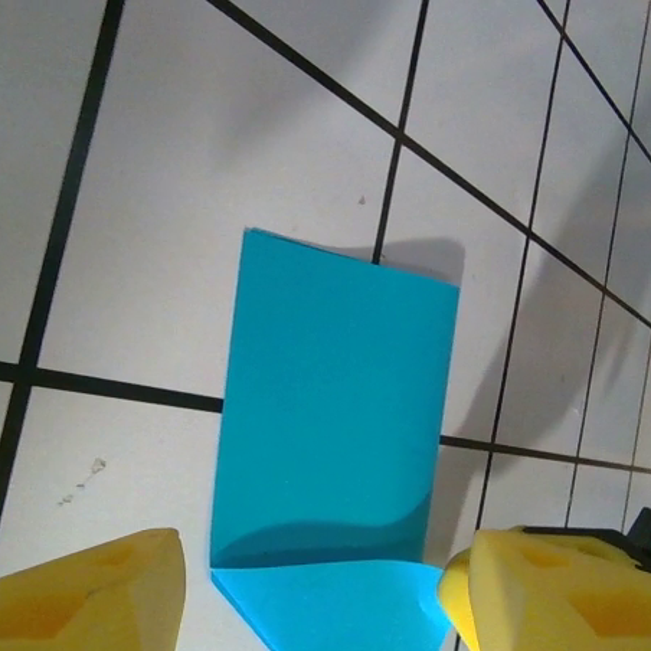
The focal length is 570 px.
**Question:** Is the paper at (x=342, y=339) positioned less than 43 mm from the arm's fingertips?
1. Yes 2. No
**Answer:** 2. No

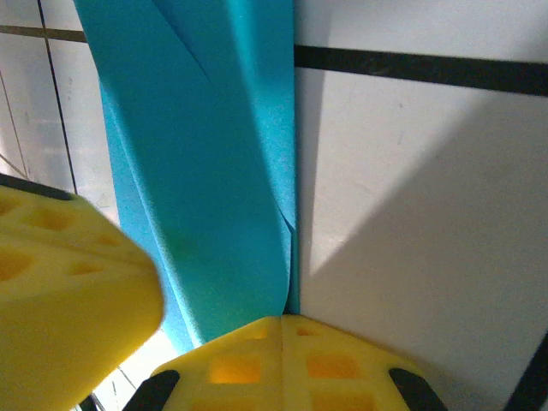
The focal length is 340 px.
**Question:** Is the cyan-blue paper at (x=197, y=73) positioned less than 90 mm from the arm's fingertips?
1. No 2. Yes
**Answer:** 2. Yes

